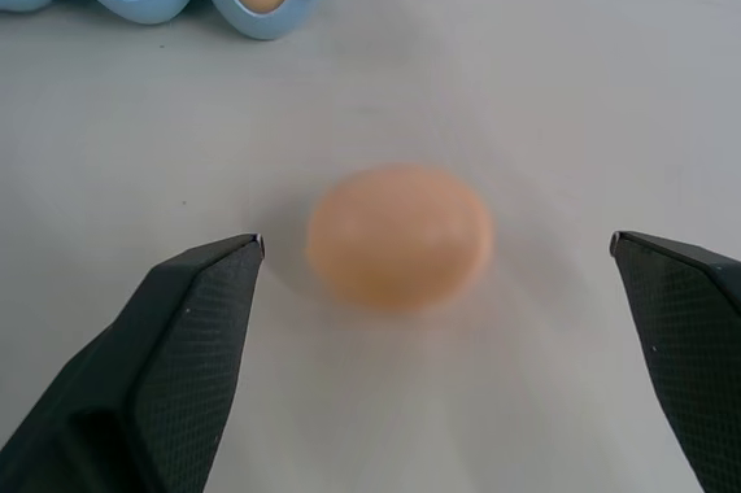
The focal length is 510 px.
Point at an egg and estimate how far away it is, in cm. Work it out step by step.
Pixel: (399, 239)
Edge pixels: (308, 237), (492, 237)
Size in pixels = 492 - 308 = 184 px
Physical size ≈ 5.1 cm
Depth = focal length × physical size / size in pixels = 510 × 5.1 / 184 = 14.1 cm
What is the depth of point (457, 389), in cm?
13.0
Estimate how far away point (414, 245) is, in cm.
13.2
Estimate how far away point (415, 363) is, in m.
0.131
